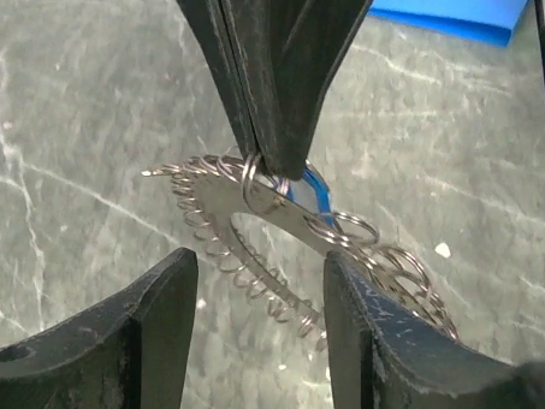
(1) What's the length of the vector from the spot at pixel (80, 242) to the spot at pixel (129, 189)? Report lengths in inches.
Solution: I'd say 2.1 inches.
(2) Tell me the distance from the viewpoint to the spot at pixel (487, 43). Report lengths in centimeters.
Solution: 42.5 centimeters from the camera.
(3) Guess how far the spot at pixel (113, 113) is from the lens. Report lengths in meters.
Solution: Roughly 0.453 meters.
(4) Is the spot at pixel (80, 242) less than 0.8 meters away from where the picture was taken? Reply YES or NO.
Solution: YES
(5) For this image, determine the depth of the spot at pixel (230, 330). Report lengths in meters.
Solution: Its depth is about 0.328 meters.
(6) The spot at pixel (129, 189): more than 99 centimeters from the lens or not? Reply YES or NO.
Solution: NO
